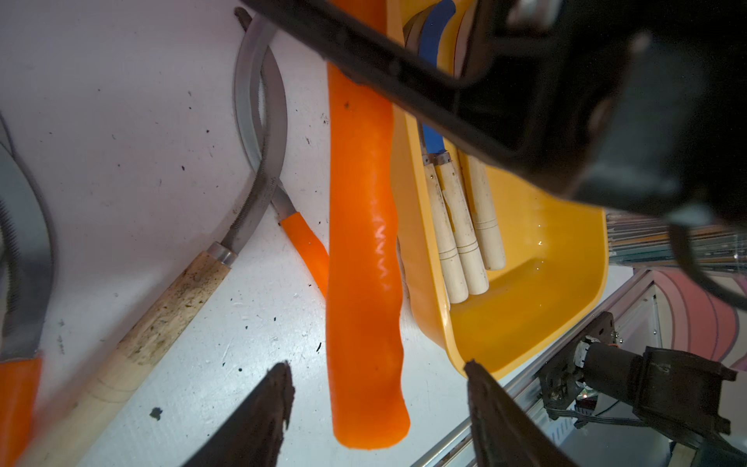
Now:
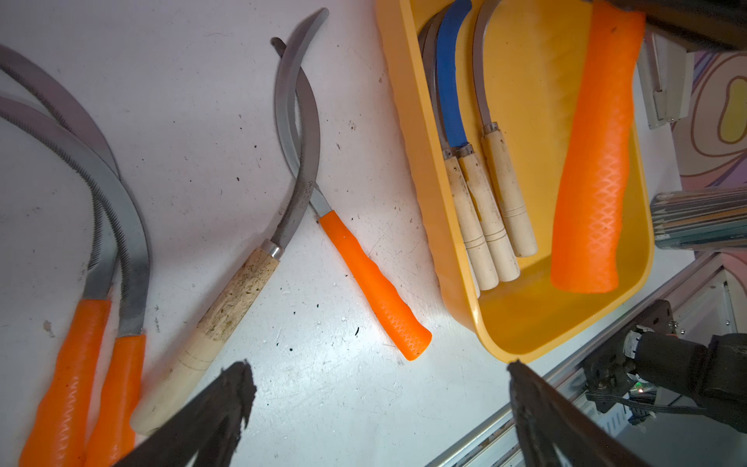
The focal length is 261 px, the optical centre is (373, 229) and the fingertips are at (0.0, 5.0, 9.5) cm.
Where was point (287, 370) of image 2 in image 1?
[234, 393]
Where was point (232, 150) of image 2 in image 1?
[176, 133]
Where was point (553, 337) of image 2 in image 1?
[519, 353]
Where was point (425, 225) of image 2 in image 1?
[399, 233]
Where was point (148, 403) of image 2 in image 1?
[40, 448]
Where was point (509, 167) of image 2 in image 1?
[484, 179]
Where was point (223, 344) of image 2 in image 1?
[151, 368]
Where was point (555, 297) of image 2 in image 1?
[519, 312]
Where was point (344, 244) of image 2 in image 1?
[308, 250]
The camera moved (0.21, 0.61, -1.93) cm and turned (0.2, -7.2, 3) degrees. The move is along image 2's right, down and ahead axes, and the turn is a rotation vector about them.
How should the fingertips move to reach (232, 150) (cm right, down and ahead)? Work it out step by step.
Same point in image 1: (176, 133)
Lens distortion: small, but non-square pixels can throw off triangulation
Depth by eye ~ 20.3 cm
Right of the camera ~ -11.0 cm
Down from the camera ~ -5.8 cm
From the fingertips = (right, down, depth) - fingertips = (-11.0, -5.8, 20.3) - (0.0, 5.0, 9.5) = (-11.0, -10.8, 10.8) cm
If I closed now, would that point be between the fingertips? no
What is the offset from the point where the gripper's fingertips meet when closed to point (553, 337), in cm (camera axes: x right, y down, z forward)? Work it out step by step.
Same point in image 1: (519, 353)
Lens distortion: small
With the camera's turn undone = (519, 353) rotated by (-0.2, 7.2, -3) degrees = (573, 355)
Parallax in x = 573 - 553 = 20 px
Pixels from centre = 573 - 373 = 200 px
Depth = (focal length * move right - pixels from centre * move ahead) / parallax = (261 * 0.21 - 200 * (-1.93)) / 20 = (54.81 - (-386)) / 20 = 440.81 / 20 = 22.0 cm
Right of the camera ~ 15.1 cm
Down from the camera ~ 8.5 cm
From the fingertips = (right, down, depth) - fingertips = (15.1, 8.5, 22.0) - (0.0, 5.0, 9.5) = (15.1, 3.5, 12.5) cm
If I closed now, would that point be between the fingertips? no
